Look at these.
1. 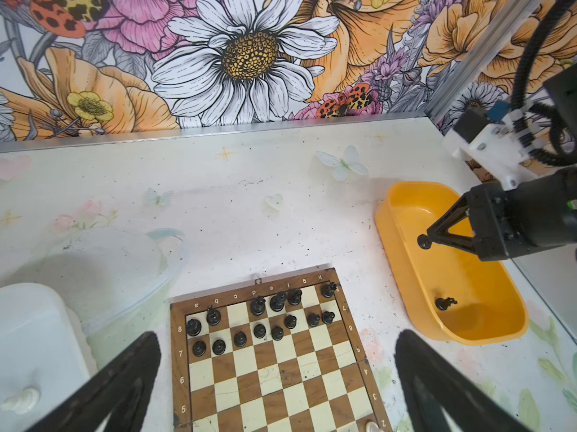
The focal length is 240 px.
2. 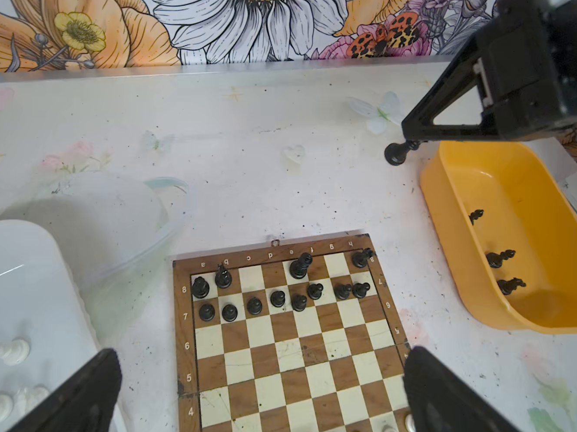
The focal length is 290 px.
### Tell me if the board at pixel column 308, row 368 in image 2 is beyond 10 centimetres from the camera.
Yes

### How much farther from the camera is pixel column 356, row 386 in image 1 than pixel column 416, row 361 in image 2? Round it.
22 centimetres

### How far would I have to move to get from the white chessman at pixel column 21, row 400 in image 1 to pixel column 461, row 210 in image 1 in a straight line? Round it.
50 centimetres

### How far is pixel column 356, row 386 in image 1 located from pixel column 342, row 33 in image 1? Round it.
54 centimetres

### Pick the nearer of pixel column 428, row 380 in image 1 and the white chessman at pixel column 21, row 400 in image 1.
Pixel column 428, row 380 in image 1

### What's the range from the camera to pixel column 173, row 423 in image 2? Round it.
27 centimetres

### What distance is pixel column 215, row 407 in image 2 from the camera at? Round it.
27 centimetres

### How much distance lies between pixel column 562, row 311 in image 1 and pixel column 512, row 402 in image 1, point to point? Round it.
20 centimetres

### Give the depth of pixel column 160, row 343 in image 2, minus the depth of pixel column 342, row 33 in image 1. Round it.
-17 centimetres

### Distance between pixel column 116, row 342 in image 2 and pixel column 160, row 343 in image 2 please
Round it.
4 centimetres

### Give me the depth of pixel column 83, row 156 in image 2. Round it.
36 centimetres

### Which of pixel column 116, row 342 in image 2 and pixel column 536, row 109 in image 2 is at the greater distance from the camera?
Pixel column 116, row 342 in image 2

